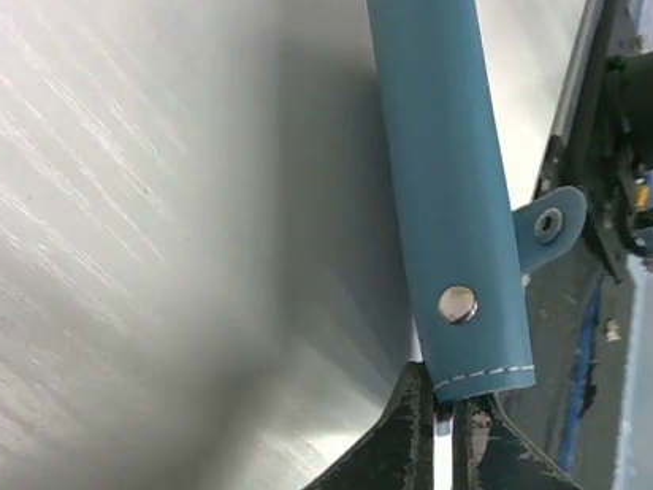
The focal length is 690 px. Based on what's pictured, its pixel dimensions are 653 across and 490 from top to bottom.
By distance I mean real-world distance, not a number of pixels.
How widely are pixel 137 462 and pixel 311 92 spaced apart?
0.093 meters

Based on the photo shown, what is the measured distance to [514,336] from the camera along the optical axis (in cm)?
11.2

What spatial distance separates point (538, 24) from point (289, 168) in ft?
0.650

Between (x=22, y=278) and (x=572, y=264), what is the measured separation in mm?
236

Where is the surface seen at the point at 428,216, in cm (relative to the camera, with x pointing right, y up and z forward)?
(1.8, 0.5, 11.8)

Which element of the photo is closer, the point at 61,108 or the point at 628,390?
the point at 61,108

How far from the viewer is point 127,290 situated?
0.122 meters

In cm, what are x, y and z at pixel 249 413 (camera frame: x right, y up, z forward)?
(-1.5, -3.3, 13.7)

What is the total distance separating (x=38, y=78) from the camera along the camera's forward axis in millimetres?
118

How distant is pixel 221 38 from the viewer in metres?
0.150

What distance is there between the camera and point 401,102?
0.411ft

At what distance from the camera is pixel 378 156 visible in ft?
0.613

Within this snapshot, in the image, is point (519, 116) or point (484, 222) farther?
point (519, 116)

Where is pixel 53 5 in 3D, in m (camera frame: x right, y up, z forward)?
(-0.043, 0.038, 0.122)

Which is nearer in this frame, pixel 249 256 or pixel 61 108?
pixel 61 108

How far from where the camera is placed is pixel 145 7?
0.136 metres

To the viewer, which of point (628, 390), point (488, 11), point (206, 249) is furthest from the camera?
point (628, 390)

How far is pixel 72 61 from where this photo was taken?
0.402ft

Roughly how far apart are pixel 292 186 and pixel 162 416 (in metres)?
0.059

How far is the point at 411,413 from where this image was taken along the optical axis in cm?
10.7

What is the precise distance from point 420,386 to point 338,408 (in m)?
0.041

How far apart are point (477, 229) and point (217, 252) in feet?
0.171

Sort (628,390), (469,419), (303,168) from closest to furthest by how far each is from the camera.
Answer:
1. (469,419)
2. (303,168)
3. (628,390)
